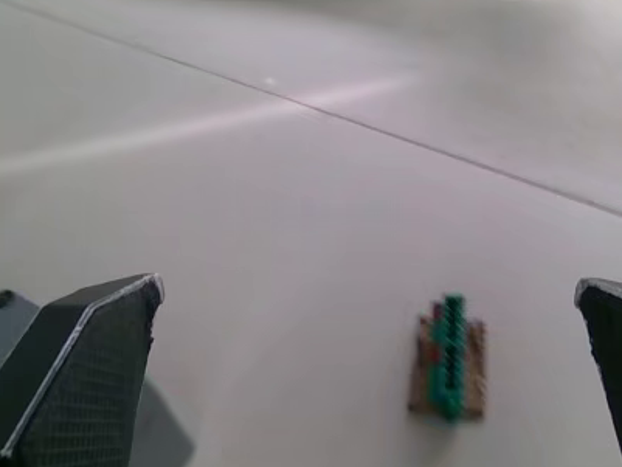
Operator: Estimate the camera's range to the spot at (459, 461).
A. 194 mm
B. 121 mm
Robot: A
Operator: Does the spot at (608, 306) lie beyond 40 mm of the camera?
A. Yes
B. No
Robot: A
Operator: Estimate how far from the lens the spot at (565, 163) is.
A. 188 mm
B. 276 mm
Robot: B
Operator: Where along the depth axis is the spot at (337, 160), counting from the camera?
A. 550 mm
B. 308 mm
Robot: B
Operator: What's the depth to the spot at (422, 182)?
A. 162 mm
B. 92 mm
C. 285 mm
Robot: C
